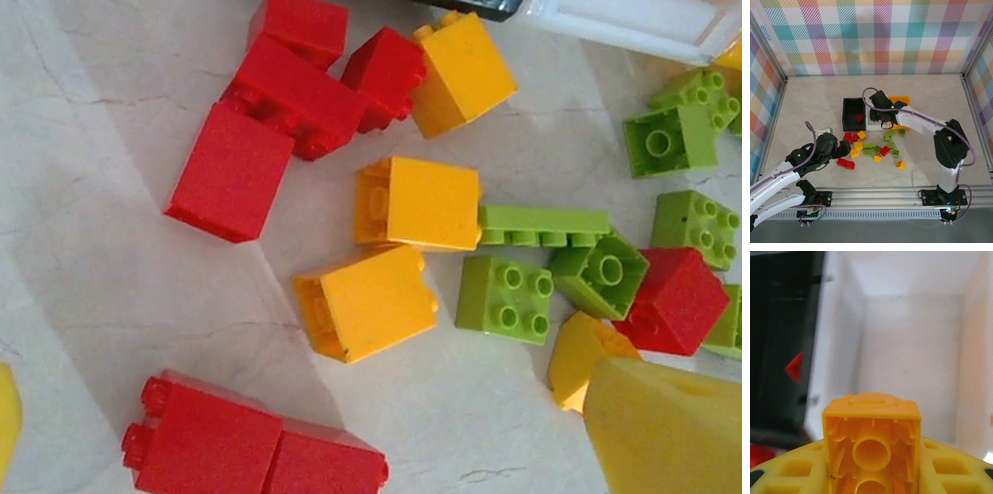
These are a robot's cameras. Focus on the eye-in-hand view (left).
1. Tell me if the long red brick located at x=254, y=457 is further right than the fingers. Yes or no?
No.
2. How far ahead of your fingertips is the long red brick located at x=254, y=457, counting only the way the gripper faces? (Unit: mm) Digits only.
52
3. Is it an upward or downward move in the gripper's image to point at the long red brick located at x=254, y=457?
down
